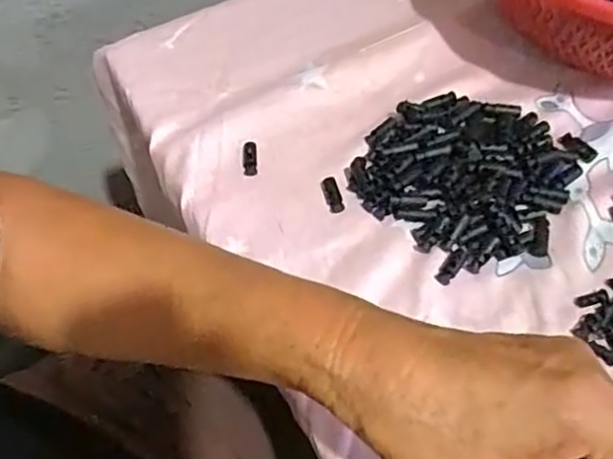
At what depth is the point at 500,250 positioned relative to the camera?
0.39 metres

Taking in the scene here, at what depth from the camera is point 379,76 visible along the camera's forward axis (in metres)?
0.48

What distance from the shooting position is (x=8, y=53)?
2.537 ft

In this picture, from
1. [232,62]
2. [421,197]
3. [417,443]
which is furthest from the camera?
[232,62]

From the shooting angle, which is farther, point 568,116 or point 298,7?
point 298,7

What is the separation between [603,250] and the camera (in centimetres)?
38.8

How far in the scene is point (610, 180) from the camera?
41.5 cm

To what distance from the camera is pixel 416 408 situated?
0.730 ft

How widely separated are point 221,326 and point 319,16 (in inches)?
13.45

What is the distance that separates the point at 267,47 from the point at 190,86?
69mm

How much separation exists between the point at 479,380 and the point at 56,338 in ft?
0.64

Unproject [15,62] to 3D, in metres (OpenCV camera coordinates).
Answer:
(-0.361, -0.207, 0.786)

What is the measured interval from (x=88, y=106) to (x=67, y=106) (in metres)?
0.03

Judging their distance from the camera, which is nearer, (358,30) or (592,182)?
(592,182)

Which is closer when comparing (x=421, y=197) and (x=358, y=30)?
(x=421, y=197)

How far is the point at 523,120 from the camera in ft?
1.44

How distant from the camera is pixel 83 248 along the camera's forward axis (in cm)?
28.9

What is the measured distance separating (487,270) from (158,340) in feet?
0.67

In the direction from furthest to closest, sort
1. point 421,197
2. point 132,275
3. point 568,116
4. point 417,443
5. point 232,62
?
point 232,62 → point 568,116 → point 421,197 → point 132,275 → point 417,443

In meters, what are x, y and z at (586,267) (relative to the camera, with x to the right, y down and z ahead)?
(0.166, 0.022, 0.381)

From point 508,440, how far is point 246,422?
0.957 feet

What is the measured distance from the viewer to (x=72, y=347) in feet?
1.00

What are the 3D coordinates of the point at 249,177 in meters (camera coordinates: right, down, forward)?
(-0.039, -0.036, 0.435)
